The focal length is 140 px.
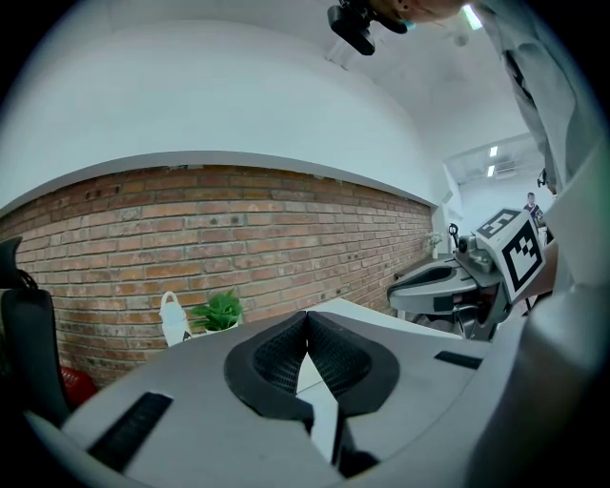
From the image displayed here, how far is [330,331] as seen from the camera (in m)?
0.080

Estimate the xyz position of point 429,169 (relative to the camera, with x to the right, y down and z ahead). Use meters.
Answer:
(1.938, -1.141, 1.709)

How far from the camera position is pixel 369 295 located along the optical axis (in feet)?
3.110

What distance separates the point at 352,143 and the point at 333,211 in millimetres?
451

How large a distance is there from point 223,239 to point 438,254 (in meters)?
2.447

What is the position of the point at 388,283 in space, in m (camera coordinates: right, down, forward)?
(0.688, 0.354, 1.084)

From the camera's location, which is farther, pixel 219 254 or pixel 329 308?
pixel 329 308

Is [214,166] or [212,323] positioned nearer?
[212,323]

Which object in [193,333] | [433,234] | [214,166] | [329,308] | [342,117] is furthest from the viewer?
[433,234]

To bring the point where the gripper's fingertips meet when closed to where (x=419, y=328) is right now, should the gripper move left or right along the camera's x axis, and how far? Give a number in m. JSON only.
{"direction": "right", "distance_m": 0.393}

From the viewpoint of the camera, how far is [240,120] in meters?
0.451

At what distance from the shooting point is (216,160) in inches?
18.55

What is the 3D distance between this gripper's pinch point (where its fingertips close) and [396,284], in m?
0.131

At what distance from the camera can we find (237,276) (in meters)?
0.553

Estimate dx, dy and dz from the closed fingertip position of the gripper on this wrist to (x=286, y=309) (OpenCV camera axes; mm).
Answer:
(-103, 271, 534)

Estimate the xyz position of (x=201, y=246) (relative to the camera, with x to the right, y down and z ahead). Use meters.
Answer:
(-0.412, 0.019, 0.493)

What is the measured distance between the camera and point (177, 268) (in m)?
0.440

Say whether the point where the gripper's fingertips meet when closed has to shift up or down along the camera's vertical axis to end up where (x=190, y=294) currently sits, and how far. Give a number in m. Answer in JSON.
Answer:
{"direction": "down", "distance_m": 0.156}

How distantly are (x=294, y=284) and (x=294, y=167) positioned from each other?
560 millimetres

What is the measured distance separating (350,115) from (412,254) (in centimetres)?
144.8

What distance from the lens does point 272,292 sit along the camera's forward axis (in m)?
0.619

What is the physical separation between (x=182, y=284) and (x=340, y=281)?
0.783 metres

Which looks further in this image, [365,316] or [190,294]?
[365,316]

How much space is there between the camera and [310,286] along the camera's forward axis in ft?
2.353

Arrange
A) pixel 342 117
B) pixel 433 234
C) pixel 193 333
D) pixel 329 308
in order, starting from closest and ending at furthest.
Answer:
pixel 193 333 → pixel 329 308 → pixel 342 117 → pixel 433 234

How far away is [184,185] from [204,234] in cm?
23.0

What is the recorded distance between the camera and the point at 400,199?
4.273 ft
